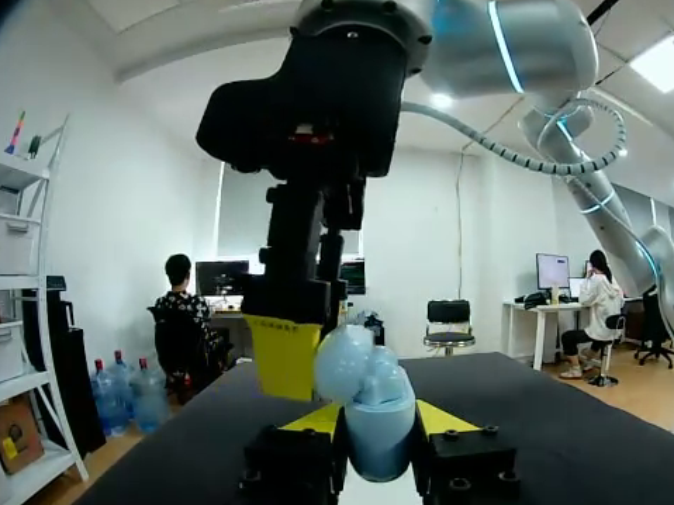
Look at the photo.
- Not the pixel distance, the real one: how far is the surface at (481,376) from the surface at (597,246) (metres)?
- 3.49 m
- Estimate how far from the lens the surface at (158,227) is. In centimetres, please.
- 236 cm
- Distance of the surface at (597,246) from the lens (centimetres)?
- 254 cm
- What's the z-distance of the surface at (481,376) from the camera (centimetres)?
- 49 cm
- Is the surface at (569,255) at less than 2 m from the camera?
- nope
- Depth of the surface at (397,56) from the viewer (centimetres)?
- 13 cm
